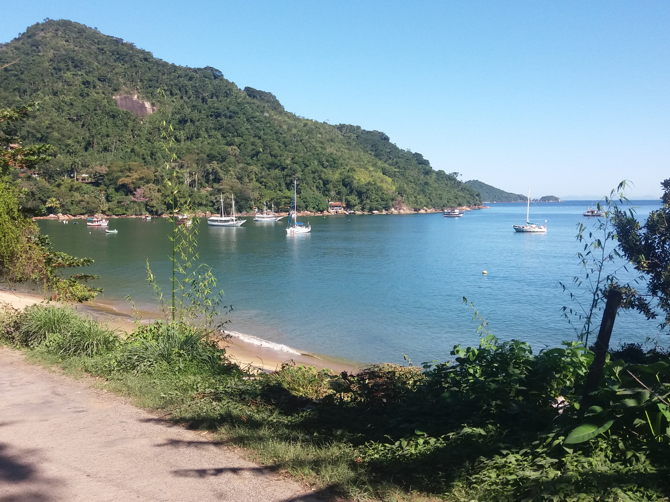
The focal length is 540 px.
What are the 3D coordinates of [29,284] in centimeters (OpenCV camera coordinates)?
(-1496, 163, 2584)

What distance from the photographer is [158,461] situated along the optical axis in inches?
154

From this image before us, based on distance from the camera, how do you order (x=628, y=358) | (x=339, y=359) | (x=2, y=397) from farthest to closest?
(x=339, y=359), (x=628, y=358), (x=2, y=397)

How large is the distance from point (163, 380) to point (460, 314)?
1919cm

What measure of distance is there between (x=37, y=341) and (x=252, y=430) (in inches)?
183

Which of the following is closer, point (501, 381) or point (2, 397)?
point (501, 381)

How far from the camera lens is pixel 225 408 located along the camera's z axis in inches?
201

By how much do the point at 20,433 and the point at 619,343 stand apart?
13.1 metres

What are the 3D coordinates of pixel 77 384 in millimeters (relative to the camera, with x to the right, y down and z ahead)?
(-2853, 1483, 5880)

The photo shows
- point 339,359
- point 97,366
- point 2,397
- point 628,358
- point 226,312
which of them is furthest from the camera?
point 226,312

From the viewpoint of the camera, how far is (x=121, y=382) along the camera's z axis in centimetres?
583

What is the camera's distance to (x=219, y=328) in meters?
8.62

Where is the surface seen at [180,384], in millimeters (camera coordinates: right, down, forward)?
(-1669, 1438, 5763)

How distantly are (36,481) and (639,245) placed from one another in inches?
343

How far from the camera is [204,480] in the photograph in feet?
11.9

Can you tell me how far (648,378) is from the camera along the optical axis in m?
3.73

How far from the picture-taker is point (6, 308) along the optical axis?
9.93 m

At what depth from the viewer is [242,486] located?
356cm

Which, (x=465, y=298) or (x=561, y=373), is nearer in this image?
(x=561, y=373)

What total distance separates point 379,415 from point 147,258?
3629 cm

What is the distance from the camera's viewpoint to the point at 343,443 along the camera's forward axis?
4.27 meters

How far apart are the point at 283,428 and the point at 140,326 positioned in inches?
133

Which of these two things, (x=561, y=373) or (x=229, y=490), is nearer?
(x=229, y=490)
